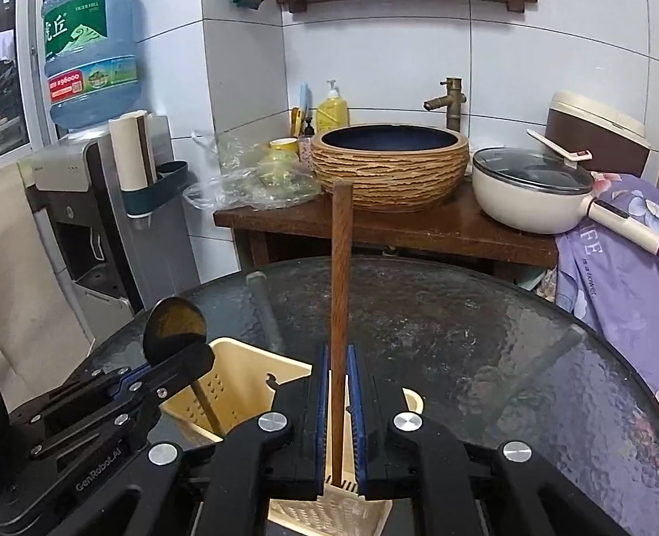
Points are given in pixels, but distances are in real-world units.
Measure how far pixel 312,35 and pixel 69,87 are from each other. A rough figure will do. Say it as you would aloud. seventy-five centimetres
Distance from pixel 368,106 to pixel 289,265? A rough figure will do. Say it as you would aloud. sixty-eight centimetres
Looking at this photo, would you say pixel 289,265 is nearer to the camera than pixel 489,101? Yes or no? yes
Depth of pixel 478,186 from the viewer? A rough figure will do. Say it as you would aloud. seventy centimetres
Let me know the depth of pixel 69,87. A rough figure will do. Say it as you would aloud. fifty-nine centimetres
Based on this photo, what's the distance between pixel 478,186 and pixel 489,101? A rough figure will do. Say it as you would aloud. forty-one centimetres
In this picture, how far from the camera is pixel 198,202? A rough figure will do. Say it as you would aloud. eighty-six centimetres
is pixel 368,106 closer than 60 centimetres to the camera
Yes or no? no
